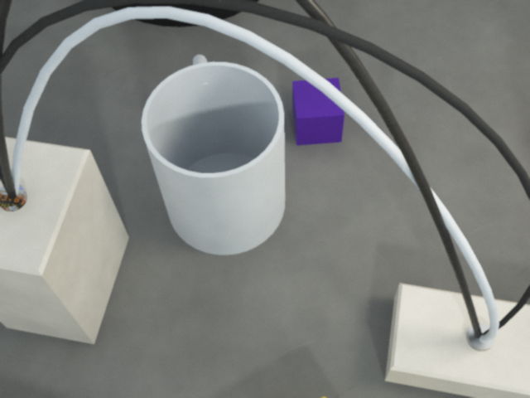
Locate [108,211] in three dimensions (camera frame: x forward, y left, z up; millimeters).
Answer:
(472, 106, -9)

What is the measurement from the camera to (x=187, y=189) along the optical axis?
1.448 feet

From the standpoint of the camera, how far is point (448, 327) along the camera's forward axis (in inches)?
17.86

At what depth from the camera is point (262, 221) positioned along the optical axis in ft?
1.623

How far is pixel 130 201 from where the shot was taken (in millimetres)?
543

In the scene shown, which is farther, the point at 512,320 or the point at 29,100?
the point at 512,320

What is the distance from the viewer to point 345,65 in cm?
60.4

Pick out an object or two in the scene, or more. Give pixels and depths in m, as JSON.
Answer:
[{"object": "mug", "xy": [214, 139], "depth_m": 0.541}]

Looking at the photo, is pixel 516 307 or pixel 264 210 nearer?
pixel 516 307

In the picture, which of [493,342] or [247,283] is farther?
[247,283]

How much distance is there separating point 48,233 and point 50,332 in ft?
0.383

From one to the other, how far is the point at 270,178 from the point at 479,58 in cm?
25.6

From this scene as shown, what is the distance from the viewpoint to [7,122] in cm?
58.5

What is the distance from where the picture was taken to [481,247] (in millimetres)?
514

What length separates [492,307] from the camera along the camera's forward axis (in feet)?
1.262

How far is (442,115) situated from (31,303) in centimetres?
34.9

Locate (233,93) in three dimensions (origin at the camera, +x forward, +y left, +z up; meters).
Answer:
(0.490, 0.022, 0.074)

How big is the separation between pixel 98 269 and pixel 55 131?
0.532ft
